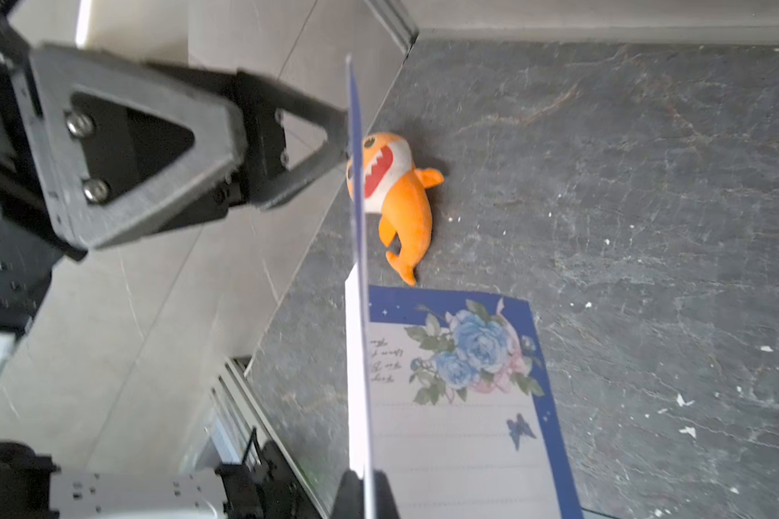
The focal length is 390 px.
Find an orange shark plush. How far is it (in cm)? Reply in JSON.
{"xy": [397, 185], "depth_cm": 55.8}
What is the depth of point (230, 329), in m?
0.785
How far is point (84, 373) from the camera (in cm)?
65.0
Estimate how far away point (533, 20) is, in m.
0.562
